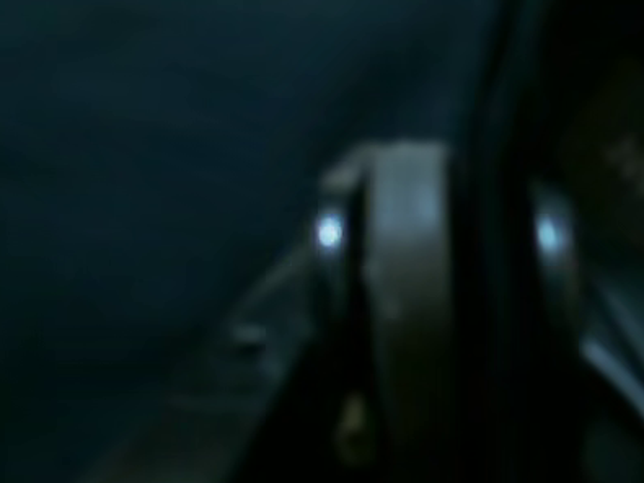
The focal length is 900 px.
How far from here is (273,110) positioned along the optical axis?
21.3 cm

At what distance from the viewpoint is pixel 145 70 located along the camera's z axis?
0.723 ft

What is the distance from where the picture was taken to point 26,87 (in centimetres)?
22.2

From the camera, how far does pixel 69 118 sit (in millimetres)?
218

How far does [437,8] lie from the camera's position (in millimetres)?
213

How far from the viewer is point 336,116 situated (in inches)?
8.26

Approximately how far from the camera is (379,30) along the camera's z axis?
0.214m
